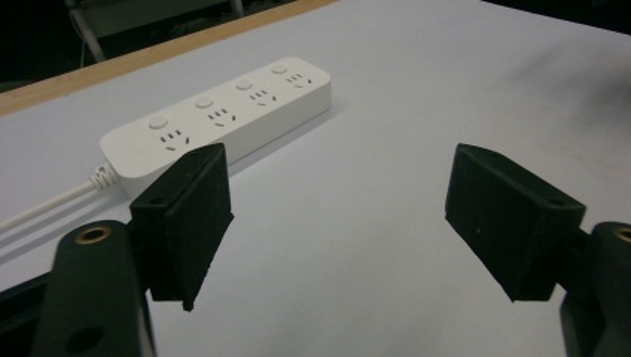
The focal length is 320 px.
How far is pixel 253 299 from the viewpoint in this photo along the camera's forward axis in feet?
0.635

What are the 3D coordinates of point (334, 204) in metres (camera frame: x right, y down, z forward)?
(0.014, 0.019, 0.244)

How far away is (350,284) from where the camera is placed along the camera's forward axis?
200 millimetres

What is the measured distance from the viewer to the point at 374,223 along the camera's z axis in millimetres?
231

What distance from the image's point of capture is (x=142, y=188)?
0.232 meters

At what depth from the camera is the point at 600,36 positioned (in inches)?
17.38

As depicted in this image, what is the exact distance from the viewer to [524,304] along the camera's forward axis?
189 mm

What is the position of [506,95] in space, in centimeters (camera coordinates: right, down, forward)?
(20.5, -8.9, 34.4)

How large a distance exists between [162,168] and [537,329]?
0.840ft

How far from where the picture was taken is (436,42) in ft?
1.442

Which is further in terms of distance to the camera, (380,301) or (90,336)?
(380,301)

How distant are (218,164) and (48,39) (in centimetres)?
169.8

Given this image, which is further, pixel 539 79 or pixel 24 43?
pixel 24 43

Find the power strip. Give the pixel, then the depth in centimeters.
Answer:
(222, 118), 27.0 centimeters

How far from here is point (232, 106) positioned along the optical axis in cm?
28.3

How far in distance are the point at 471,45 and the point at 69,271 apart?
0.491 metres

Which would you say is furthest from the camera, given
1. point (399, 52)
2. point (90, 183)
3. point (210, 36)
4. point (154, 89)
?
point (210, 36)

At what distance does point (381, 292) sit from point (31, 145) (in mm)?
337
